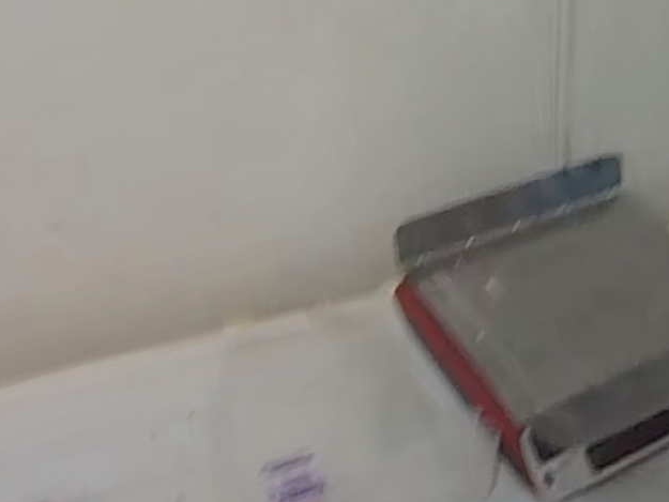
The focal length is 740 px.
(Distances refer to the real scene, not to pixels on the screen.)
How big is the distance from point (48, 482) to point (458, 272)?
0.499m

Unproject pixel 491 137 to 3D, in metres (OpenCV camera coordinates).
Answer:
(0.200, -0.144, 0.930)

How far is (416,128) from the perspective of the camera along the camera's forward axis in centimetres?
92.8

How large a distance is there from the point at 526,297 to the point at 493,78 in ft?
0.880

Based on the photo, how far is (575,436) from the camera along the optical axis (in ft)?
2.414

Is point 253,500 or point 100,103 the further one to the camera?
point 100,103

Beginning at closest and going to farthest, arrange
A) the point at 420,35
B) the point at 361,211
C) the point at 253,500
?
the point at 253,500 < the point at 420,35 < the point at 361,211

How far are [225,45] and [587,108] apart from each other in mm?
547

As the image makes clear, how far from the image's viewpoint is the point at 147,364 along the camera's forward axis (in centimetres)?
91.2

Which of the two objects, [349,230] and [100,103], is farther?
[349,230]

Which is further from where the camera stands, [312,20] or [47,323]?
[47,323]

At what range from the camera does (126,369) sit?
2.960 ft

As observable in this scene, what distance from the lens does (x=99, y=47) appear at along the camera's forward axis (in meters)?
0.853

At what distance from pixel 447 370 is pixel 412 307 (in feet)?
0.310

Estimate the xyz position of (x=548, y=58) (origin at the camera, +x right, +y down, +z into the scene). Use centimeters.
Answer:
(26.0, -23.4, 88.5)

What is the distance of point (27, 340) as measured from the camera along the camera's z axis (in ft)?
3.317

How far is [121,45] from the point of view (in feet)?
2.827

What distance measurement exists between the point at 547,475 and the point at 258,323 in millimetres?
416

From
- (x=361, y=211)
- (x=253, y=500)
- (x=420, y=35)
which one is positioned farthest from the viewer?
(x=361, y=211)

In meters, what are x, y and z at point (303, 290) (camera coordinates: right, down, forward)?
(-0.040, 0.053, 0.990)

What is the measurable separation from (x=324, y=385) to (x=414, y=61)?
15.81 inches

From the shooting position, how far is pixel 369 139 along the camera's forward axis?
0.933m

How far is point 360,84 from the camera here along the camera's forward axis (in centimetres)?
90.7
